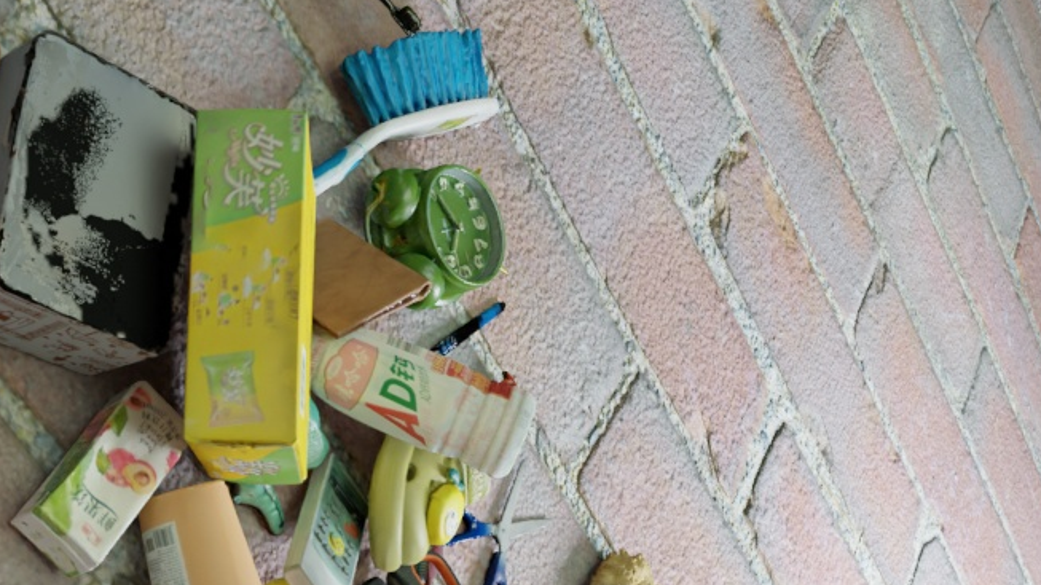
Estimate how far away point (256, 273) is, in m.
0.899
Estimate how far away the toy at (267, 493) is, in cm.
102.8
